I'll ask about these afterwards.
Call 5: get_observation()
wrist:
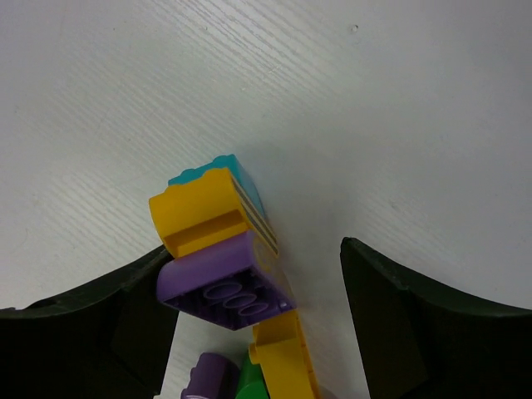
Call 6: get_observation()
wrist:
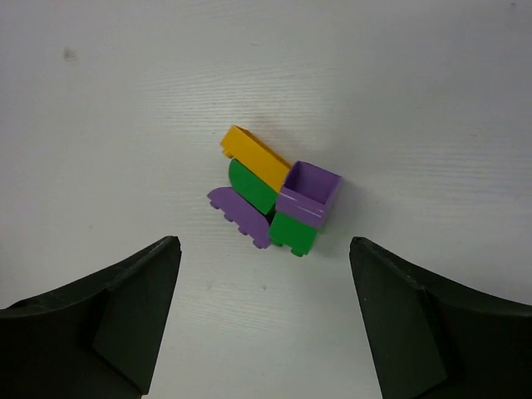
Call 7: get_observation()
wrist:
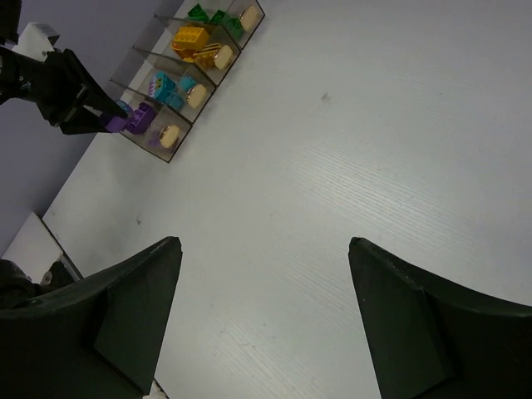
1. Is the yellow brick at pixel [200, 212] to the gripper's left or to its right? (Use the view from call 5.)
left
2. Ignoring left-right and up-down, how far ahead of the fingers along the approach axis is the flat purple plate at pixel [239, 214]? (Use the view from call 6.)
7.2 centimetres
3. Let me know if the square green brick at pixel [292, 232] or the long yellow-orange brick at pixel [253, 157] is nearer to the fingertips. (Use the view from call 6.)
the square green brick
